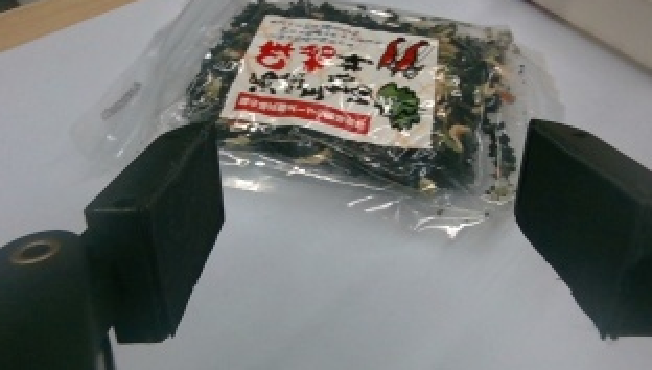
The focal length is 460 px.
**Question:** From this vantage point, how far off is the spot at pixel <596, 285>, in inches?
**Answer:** 3.2 in

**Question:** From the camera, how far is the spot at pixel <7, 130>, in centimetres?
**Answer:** 27.3 cm

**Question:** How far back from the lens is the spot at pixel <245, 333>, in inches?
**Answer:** 8.3 in

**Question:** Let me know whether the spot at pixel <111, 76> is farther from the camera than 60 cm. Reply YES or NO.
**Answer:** NO

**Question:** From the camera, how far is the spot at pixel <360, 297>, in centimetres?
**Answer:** 22.2 cm

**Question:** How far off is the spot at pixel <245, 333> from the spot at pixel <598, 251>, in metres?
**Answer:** 0.165 m

